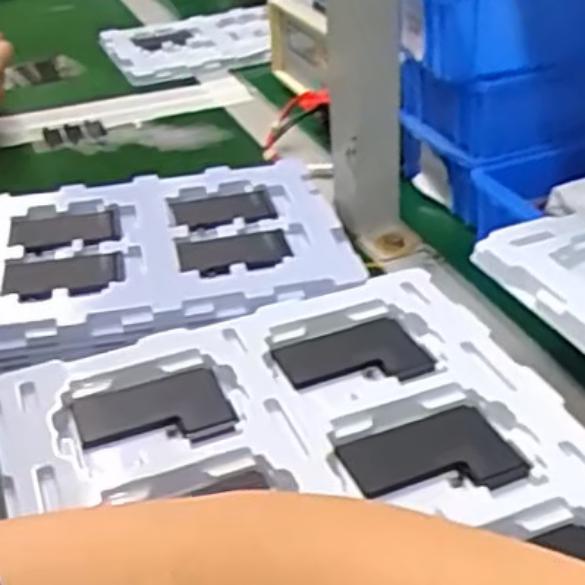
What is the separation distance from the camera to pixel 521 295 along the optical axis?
1.619 feet

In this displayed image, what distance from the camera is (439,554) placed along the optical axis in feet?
0.73

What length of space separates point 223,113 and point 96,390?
0.53 metres

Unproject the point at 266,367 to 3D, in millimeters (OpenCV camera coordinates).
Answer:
(-15, 42, 486)

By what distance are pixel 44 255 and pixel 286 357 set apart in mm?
230

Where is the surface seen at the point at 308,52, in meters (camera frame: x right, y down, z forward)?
(0.017, -0.247, 0.889)

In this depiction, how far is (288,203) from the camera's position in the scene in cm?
70.3

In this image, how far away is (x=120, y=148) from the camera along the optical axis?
2.872 feet

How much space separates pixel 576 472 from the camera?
0.41 m

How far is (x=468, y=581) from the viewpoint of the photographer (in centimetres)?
21.5

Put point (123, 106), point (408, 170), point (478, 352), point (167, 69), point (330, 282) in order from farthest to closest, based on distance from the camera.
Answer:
point (167, 69), point (123, 106), point (408, 170), point (330, 282), point (478, 352)

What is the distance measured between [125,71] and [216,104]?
16.4cm

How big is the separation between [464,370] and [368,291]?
9.5 centimetres

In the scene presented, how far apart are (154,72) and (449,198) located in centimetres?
51.1

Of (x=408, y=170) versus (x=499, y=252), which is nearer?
(x=499, y=252)

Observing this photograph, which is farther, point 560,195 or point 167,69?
point 167,69

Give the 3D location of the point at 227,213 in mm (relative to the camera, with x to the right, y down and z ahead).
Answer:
(-50, -61, 665)

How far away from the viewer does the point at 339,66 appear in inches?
33.98

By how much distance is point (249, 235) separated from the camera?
2.141ft

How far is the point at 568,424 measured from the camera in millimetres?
433

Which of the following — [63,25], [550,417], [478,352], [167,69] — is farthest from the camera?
[63,25]

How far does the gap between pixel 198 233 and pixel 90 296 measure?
11.1cm

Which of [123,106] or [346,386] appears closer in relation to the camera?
[346,386]
